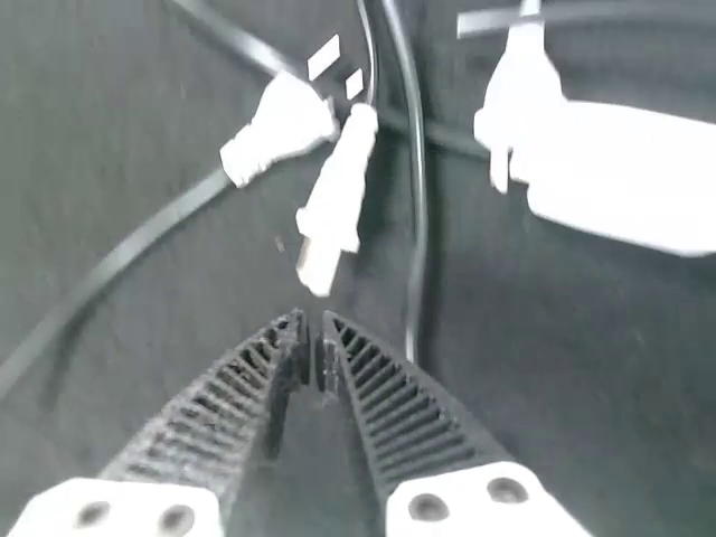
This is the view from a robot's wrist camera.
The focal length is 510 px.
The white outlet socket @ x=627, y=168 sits 13.4 cm from the camera.
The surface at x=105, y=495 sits 7.4 cm from the camera.
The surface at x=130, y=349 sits 18.3 cm from the camera.
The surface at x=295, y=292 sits 17.0 cm from the camera.
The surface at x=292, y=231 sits 17.1 cm from the camera.
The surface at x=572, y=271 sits 15.1 cm from the camera.
